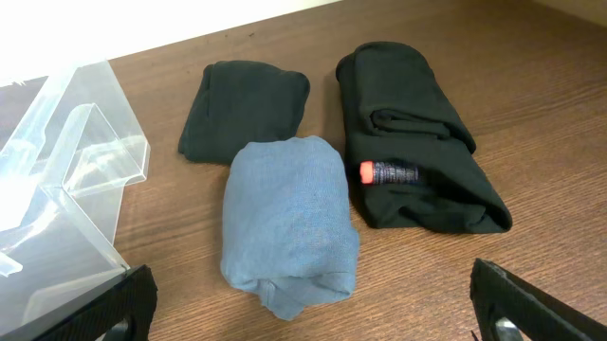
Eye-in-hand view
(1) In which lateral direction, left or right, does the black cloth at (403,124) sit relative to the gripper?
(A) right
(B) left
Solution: A
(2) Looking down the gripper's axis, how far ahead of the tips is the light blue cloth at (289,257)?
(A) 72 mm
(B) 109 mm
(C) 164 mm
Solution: A
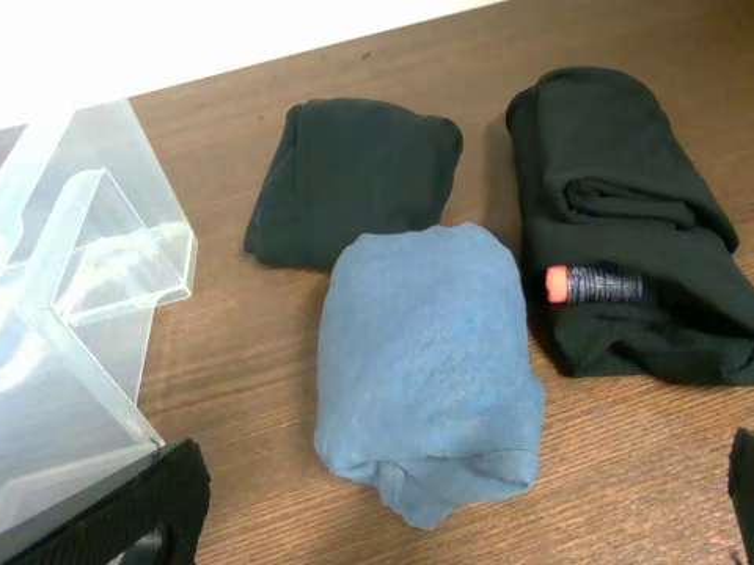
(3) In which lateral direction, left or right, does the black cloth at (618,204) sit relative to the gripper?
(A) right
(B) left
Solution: A
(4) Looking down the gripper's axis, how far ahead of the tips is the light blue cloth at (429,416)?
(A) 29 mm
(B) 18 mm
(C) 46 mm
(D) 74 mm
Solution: D
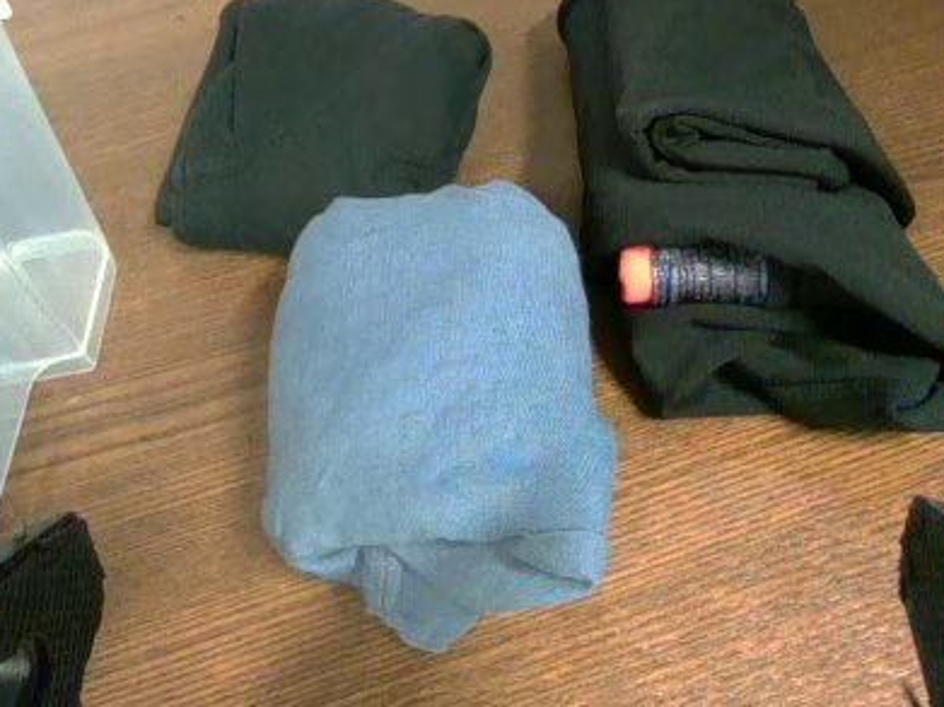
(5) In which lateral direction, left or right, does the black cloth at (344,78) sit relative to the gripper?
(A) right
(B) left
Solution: B
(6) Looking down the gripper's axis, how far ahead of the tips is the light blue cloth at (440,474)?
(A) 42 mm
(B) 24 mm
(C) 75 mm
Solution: C
